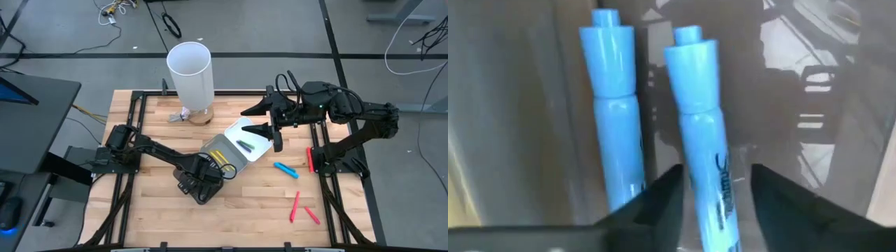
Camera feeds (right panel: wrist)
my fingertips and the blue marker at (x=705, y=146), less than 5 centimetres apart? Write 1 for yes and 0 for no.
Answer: 1
